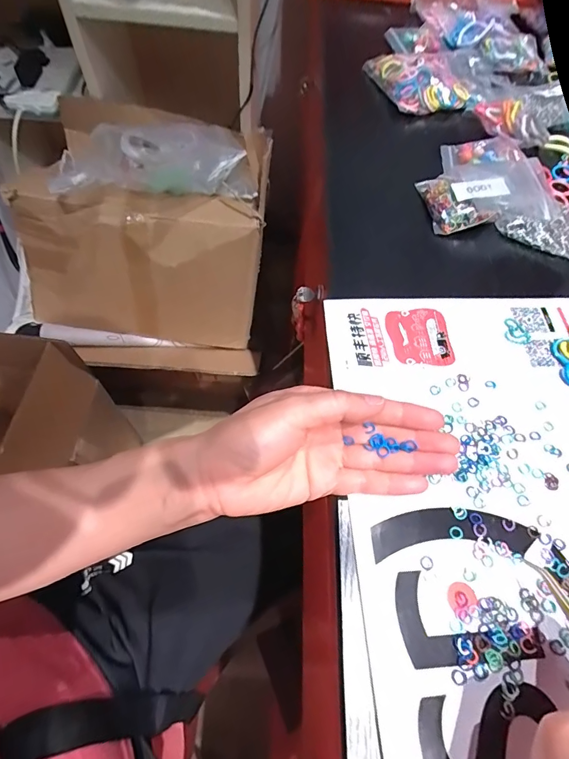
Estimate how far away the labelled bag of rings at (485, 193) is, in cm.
40.4
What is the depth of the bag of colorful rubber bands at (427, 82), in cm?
49.1
